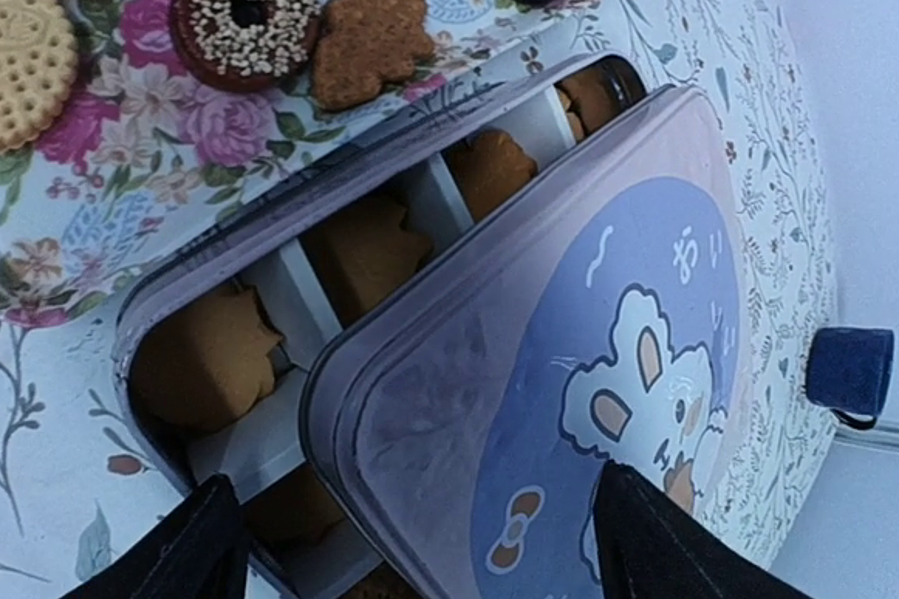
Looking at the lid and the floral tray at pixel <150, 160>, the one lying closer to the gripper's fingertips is the lid.
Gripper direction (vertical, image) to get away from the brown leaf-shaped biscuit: down.
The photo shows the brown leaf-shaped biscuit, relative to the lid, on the left.
